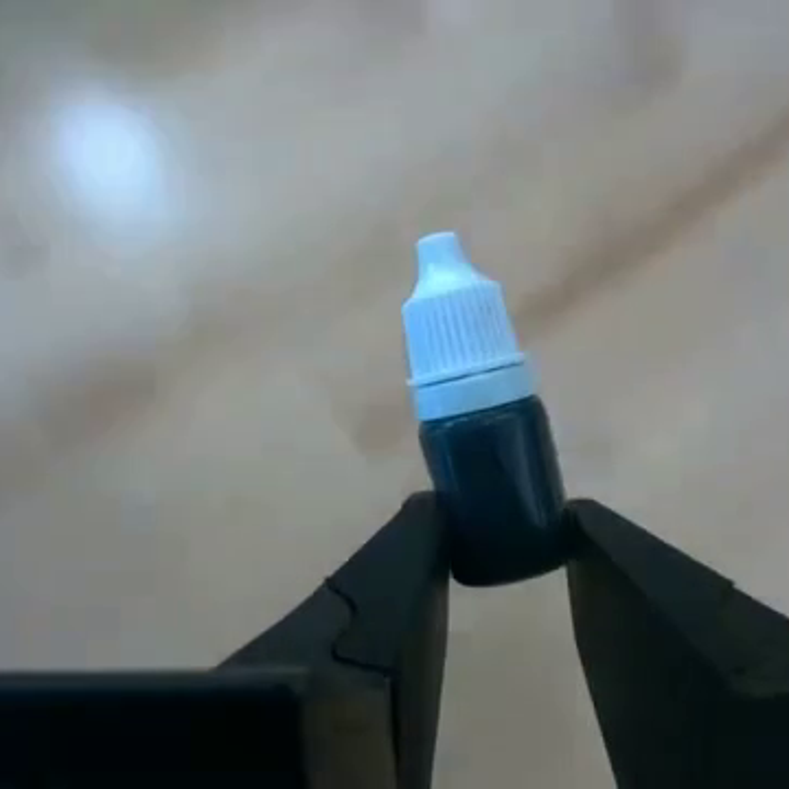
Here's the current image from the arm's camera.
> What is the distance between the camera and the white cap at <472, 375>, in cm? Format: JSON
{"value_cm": 9.5}
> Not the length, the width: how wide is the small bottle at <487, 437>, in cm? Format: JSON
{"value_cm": 1.6}
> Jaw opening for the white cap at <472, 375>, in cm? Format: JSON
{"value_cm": 1.4}
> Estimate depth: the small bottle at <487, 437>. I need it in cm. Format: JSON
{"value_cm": 9.3}
